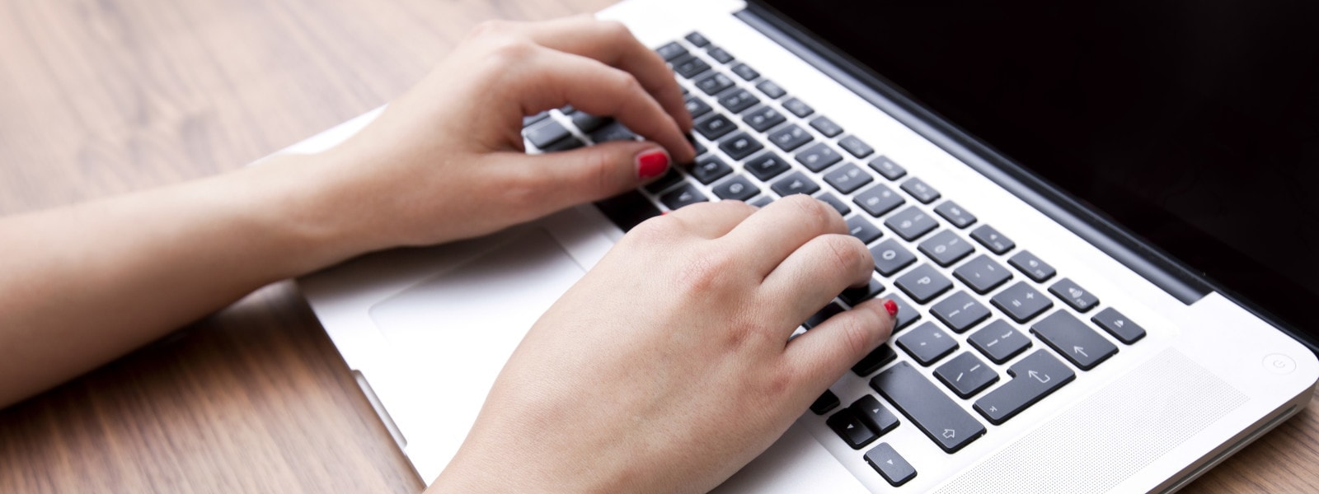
the black keyboard key at column 927, row 407 end-to-end length ... 0.04 m
the black keyboard key at column 927, row 407 z-depth ... 0.44 m
camera-to-enter key at column 1025, row 386 distance ... 0.45 m
